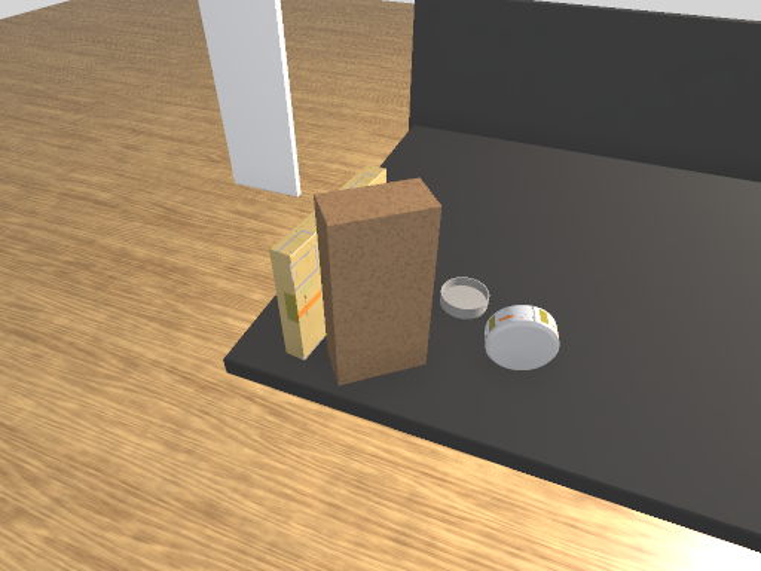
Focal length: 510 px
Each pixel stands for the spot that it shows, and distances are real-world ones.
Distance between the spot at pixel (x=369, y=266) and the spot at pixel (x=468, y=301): 0.256 metres
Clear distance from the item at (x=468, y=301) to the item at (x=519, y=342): 0.056 metres
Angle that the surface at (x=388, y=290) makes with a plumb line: 0°
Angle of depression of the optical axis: 41°
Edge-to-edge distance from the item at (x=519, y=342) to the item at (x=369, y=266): 0.069 metres
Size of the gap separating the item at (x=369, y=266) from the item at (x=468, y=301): 0.065 metres
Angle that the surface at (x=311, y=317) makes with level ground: 90°
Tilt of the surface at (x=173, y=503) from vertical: 90°
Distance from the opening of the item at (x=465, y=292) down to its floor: 0.014 metres
